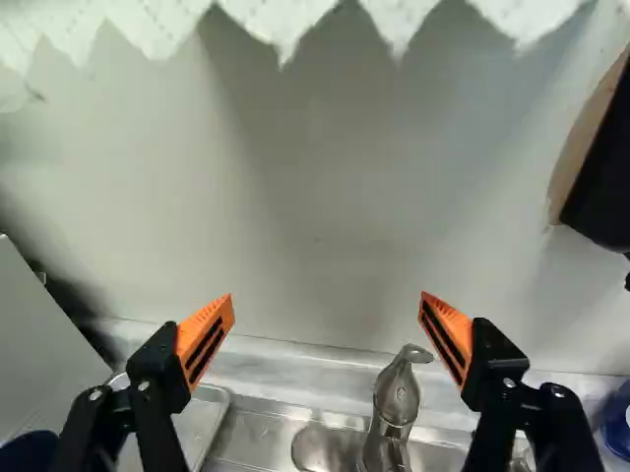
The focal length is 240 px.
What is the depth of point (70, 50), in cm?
22.2
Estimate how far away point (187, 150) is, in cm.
25.7
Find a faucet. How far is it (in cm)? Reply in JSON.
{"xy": [397, 397], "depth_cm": 23.8}
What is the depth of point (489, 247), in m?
0.261
